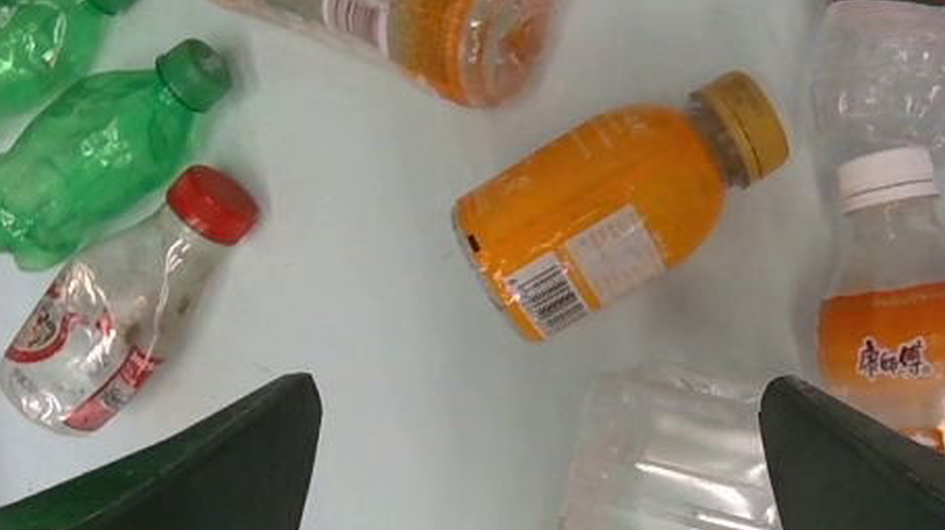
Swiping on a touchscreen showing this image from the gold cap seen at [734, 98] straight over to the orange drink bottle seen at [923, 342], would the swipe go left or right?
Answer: right
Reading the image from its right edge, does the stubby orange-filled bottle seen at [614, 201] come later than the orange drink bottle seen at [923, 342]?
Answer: yes
